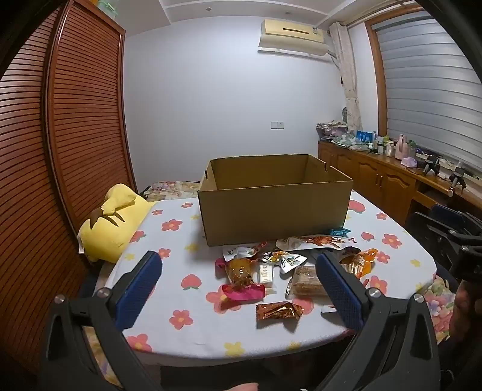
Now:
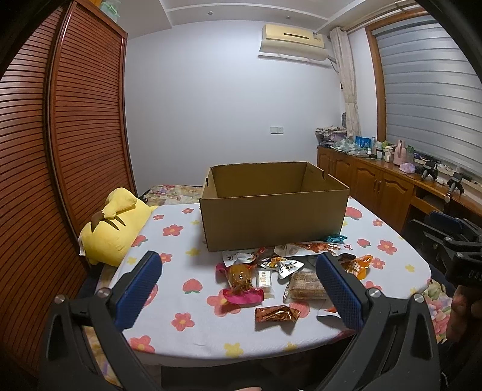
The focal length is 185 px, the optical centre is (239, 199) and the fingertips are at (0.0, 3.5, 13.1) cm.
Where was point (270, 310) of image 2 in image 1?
[272, 306]
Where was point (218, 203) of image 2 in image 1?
[218, 195]
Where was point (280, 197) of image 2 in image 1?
[281, 188]
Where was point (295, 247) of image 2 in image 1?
[297, 241]
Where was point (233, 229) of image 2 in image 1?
[233, 222]
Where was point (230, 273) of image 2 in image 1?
[230, 268]
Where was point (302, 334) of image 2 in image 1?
[306, 332]
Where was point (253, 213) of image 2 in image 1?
[253, 205]
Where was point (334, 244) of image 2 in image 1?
[337, 237]
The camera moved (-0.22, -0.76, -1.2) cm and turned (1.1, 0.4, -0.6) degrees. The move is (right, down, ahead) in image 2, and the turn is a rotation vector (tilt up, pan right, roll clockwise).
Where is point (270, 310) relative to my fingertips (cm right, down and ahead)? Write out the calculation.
In image 1: (272, 306)
Lens distortion: too large to triangulate
Depth by eye ≈ 22.7 cm
Right of the camera ≈ 4.4 cm
Down from the camera ≈ 15.7 cm
From the fingertips = (right, down, depth) − fingertips = (4.4, 15.7, 22.7) − (0.0, 3.5, 13.1) = (4.4, 12.2, 9.6) cm
Is that point where the fingertips would close? no
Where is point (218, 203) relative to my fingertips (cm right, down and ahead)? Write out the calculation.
In image 1: (218, 195)
Lens distortion: small
Without the rotation = (218, 195) rotated by (-1.1, -0.4, 0.6) degrees = (217, 198)
Shift in y = 198 − 203 = -5 px, too small to triangulate
Depth by eye ≈ 32.5 cm
Right of the camera = (x − centre x) × depth / focal length = (218 − 239) × 32.5 / 185 = -3.7 cm
Down from the camera = (y − centre y) × depth / focal length = (203 − 199) × 32.5 / 185 = 0.7 cm
From the fingertips = (right, down, depth) − fingertips = (-3.7, 0.7, 32.5) − (0.0, 3.5, 13.1) = (-3.7, -2.8, 19.4) cm
Is that point where the fingertips would close? no
